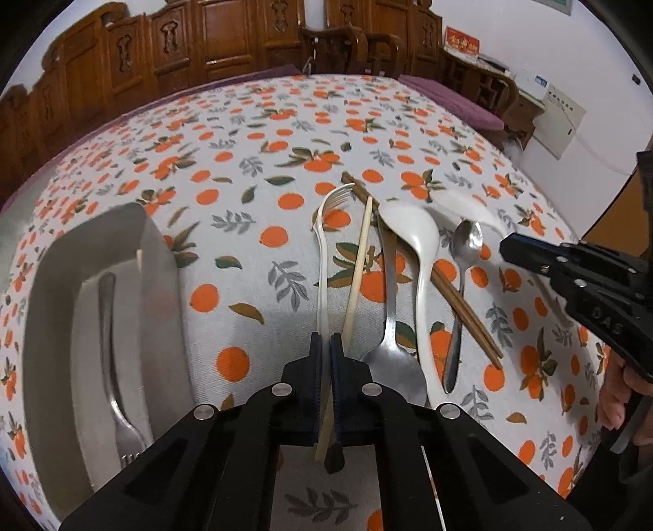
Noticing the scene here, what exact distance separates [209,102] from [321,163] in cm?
30.6

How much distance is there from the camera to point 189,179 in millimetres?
216

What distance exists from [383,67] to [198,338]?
0.87 metres

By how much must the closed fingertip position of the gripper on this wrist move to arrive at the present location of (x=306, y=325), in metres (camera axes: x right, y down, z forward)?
(-0.012, -0.006, 0.021)

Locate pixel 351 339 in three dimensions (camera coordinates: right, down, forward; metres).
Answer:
(0.015, 0.037, 0.148)

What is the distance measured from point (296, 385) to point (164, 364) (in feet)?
0.23

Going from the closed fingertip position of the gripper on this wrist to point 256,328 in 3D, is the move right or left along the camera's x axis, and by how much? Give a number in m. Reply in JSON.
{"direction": "left", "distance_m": 0.042}

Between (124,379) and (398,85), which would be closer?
(124,379)

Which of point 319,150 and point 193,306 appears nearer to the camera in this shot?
point 193,306

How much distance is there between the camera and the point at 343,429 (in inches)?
2.51

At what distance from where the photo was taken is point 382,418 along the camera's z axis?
64 millimetres

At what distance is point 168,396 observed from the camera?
9.1 centimetres

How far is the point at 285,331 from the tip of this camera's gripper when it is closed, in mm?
30

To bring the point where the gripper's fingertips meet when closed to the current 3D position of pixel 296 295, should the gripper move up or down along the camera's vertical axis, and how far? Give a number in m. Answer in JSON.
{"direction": "up", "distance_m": 0.024}

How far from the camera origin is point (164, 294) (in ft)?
0.41

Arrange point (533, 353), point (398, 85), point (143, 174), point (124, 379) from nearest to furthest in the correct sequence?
point (124, 379) < point (533, 353) < point (143, 174) < point (398, 85)

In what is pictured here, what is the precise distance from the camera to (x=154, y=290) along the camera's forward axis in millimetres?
111

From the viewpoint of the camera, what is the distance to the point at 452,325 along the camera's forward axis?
0.516ft

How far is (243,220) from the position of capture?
7.47 inches

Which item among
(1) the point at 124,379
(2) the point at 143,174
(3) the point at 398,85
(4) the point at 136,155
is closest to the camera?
(1) the point at 124,379

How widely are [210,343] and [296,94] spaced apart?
420 millimetres

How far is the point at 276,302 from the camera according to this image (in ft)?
0.52

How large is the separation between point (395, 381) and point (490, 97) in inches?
53.59

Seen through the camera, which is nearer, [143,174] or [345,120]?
[143,174]

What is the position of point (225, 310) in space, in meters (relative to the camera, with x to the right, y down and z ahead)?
(-0.065, 0.021, 0.151)

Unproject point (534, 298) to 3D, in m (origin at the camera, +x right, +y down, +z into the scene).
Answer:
(0.195, 0.019, 0.175)

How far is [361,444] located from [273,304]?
0.11m
